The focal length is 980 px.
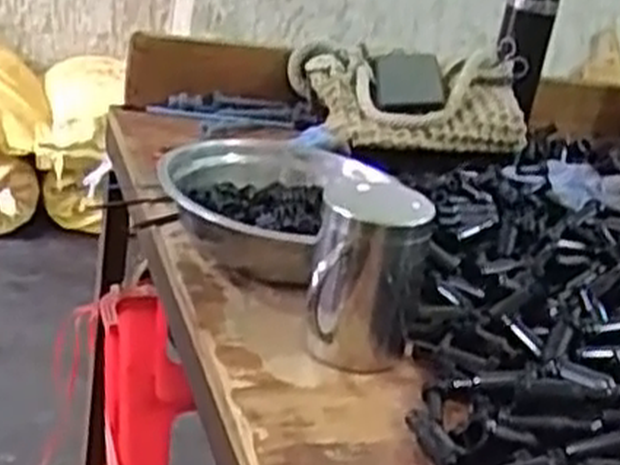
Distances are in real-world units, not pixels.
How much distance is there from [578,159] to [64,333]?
0.665 metres

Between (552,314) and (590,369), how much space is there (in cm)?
8.4

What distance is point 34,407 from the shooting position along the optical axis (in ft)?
5.610

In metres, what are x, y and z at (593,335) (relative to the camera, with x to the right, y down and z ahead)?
(0.206, 0.075, 0.711)

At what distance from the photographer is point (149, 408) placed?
48.43 inches

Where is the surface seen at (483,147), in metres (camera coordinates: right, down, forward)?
(0.189, -0.092, 1.069)

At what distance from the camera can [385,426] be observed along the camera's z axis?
636mm

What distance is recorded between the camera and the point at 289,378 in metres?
0.678

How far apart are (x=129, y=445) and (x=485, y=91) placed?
0.620 meters

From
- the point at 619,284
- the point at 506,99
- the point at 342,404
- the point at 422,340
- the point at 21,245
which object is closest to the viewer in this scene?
the point at 342,404

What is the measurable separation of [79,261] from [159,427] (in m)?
1.090

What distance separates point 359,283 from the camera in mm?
694

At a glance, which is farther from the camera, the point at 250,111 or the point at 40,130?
the point at 40,130

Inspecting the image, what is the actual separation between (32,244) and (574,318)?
1.821 metres

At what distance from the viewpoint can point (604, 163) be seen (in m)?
0.994

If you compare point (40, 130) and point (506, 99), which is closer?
point (506, 99)

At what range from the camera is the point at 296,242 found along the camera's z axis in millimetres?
745

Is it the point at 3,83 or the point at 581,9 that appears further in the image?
the point at 581,9

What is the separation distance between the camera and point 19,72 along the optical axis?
2.457 meters

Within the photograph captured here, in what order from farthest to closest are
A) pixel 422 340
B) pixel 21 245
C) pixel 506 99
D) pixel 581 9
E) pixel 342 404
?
1. pixel 581 9
2. pixel 21 245
3. pixel 506 99
4. pixel 422 340
5. pixel 342 404

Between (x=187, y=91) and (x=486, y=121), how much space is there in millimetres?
347

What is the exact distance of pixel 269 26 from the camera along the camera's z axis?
288.3 centimetres

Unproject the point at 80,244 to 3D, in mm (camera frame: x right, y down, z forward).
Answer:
(-543, 28, 2339)
